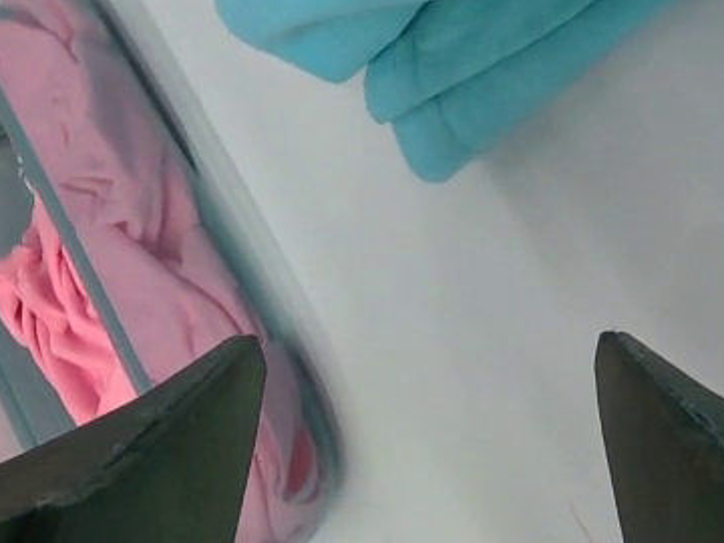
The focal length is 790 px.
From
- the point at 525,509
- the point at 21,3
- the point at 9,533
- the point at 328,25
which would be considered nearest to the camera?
the point at 9,533

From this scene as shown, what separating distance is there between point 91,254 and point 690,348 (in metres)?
0.300

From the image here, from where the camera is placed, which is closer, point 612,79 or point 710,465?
point 710,465

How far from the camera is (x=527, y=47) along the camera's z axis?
7.18 inches

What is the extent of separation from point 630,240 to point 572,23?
0.054m

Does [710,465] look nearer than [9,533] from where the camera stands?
No

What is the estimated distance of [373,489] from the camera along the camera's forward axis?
0.333 m

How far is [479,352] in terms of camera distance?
0.812 ft

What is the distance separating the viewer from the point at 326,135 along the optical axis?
0.907 ft

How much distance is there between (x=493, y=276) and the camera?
231mm

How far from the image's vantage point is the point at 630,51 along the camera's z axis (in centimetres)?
17.1

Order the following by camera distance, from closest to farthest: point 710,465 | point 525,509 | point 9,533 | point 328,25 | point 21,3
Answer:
point 9,533 < point 710,465 < point 328,25 < point 525,509 < point 21,3

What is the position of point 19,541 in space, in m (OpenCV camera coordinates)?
(-0.028, 0.022, 0.067)

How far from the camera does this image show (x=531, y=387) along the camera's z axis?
23.3cm

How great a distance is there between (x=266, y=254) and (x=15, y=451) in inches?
9.96

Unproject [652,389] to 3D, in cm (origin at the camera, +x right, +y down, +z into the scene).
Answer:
(4.2, 1.7, 11.0)

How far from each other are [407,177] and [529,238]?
0.167ft

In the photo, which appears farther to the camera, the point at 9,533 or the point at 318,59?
the point at 318,59

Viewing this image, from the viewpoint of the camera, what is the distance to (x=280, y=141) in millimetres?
302

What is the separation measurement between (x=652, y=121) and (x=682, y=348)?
0.056m

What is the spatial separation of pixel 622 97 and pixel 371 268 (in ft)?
0.410

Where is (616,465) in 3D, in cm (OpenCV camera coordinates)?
(4.4, 3.4, 13.3)

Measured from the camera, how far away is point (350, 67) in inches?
8.51
